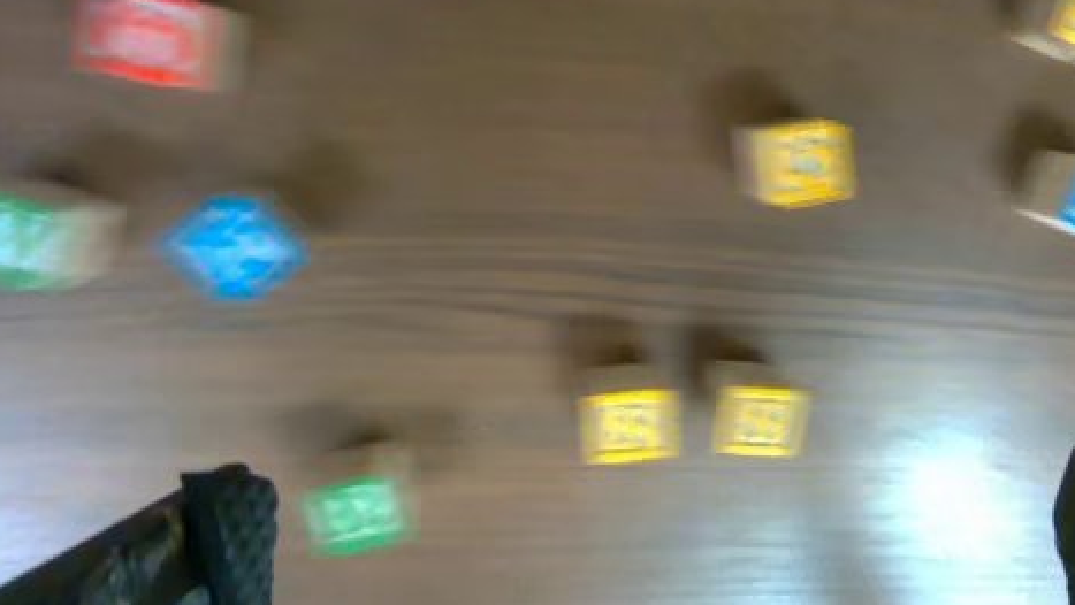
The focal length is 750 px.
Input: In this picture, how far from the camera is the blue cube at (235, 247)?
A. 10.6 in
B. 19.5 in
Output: A. 10.6 in
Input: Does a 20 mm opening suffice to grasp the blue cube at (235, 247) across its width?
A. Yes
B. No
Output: B. No
